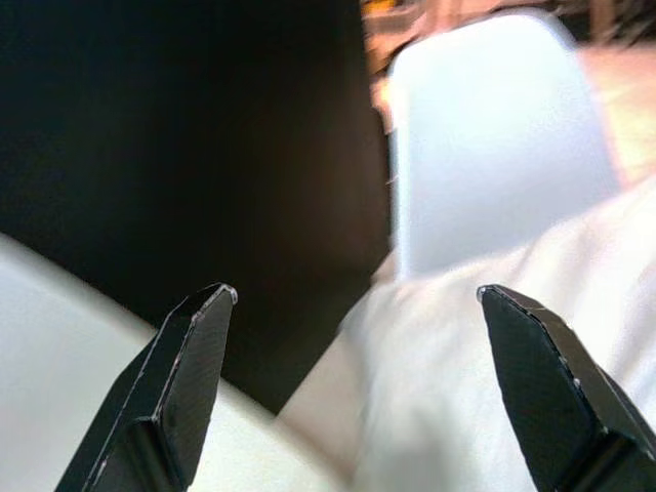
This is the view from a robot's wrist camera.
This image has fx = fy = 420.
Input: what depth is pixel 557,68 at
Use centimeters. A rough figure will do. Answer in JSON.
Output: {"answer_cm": 52}
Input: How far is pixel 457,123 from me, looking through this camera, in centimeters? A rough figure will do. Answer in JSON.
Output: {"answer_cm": 51}
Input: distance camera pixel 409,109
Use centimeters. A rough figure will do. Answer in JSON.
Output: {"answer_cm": 51}
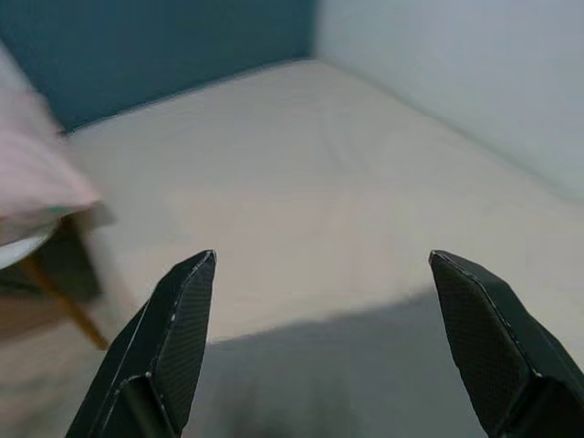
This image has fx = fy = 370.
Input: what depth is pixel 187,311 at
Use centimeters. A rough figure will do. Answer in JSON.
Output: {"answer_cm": 9}
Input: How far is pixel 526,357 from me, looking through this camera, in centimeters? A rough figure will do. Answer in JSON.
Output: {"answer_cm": 7}
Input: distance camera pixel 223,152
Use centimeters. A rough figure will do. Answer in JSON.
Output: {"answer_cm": 84}
